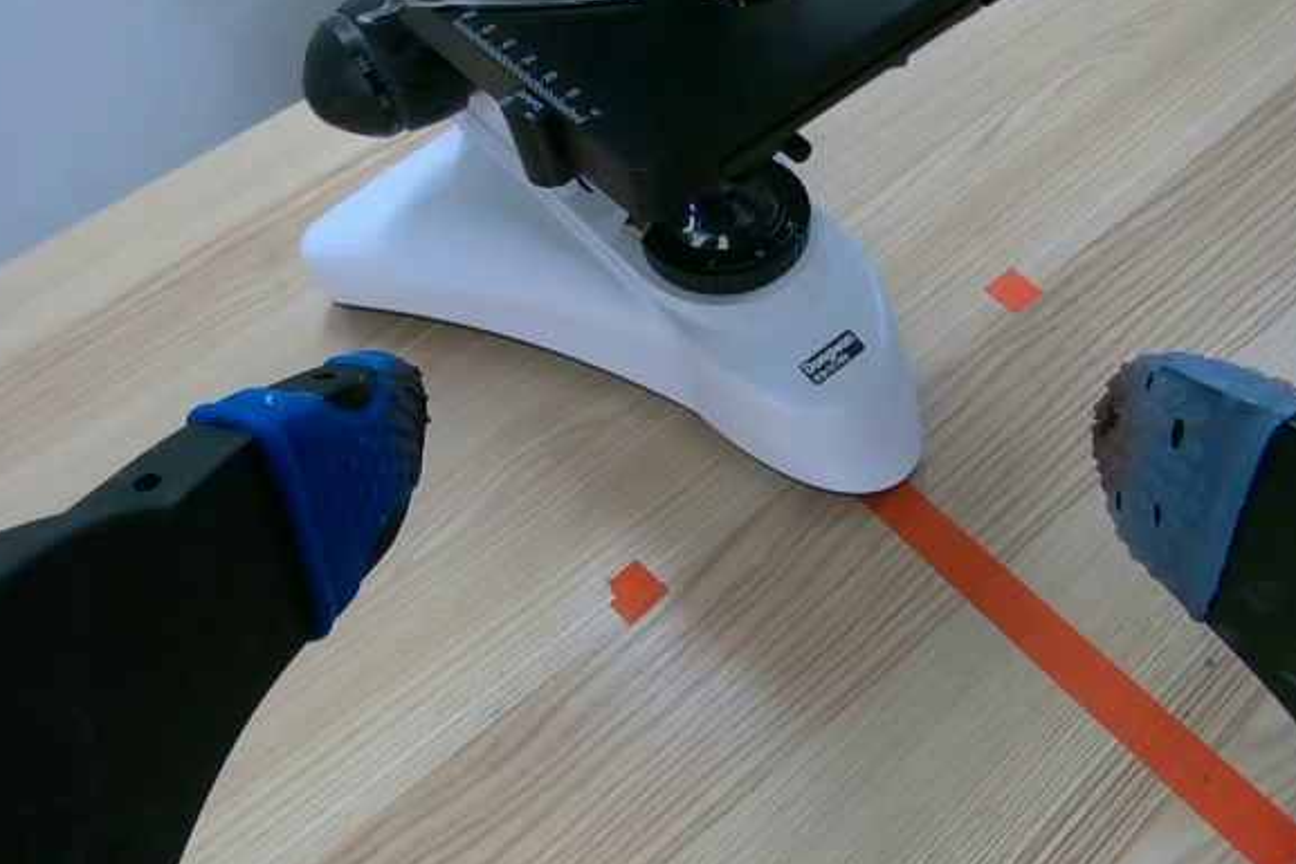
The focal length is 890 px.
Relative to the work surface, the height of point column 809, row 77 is 0.183 metres.
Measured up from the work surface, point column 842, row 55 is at 0.184 metres.
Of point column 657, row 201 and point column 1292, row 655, point column 1292, row 655 is higher.
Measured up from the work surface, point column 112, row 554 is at 0.261 metres.
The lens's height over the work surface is 0.320 metres.
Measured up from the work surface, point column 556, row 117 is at 0.183 metres.
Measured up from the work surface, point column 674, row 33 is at 0.186 metres.
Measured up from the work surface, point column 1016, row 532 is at 0.000 metres.
